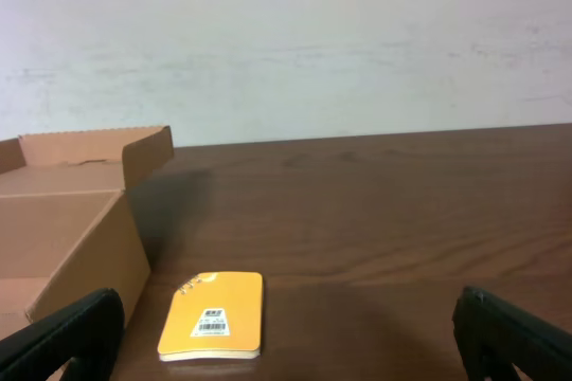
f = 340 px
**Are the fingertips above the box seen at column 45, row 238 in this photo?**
No.

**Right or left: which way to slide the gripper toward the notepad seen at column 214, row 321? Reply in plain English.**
The notepad seen at column 214, row 321 is positioned to the gripper's left.

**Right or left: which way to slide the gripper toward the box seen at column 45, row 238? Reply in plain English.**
The box seen at column 45, row 238 is positioned to the gripper's left.

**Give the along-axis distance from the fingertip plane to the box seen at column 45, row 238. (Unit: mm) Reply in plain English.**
The along-axis distance from the fingertips to the box seen at column 45, row 238 works out to 204 mm.

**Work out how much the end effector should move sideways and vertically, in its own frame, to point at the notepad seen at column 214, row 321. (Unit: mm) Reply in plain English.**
The sideways and vertical offset from the gripper's axis to the notepad seen at column 214, row 321 is 59 mm to the left and 144 mm down.

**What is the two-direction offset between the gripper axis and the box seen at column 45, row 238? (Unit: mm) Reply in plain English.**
To center the box seen at column 45, row 238 on the tool axis, the gripper moves 231 mm to the left and 108 mm down.

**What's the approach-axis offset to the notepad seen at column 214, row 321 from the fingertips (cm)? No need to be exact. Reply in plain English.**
The gripper's remaining advance to be level with the notepad seen at column 214, row 321 is 14 cm.

